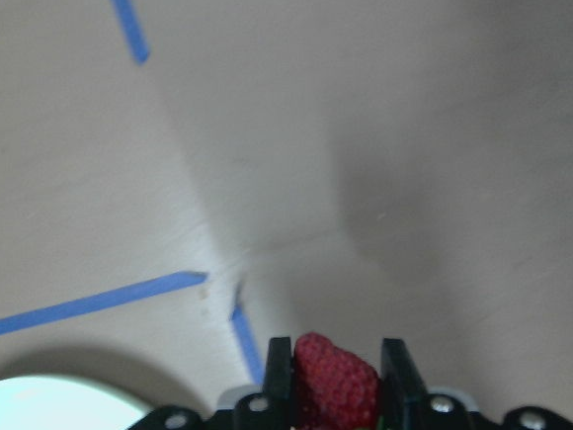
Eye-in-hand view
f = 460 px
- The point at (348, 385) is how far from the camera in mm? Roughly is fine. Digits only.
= 130
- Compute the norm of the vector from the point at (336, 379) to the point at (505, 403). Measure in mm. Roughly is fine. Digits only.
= 172
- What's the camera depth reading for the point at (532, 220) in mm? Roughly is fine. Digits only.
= 227
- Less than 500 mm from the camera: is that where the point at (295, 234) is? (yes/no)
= yes
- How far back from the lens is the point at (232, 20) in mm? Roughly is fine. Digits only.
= 226
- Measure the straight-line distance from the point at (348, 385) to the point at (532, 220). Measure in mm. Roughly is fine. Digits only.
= 150
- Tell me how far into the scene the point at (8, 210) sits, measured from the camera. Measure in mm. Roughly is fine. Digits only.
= 274
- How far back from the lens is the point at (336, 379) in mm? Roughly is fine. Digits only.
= 132
